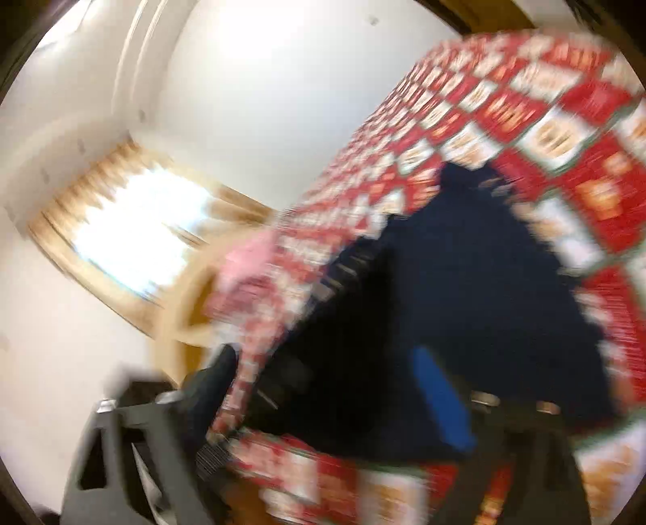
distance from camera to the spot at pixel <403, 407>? Roughly 18.4 cm
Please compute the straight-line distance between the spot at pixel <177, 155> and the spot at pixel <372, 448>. Roughly 272.3 cm
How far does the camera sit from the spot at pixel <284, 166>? Roughly 212.6 cm
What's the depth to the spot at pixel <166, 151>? Roughly 192.9 cm
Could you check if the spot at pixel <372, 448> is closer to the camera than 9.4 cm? No
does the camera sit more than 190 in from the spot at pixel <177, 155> No
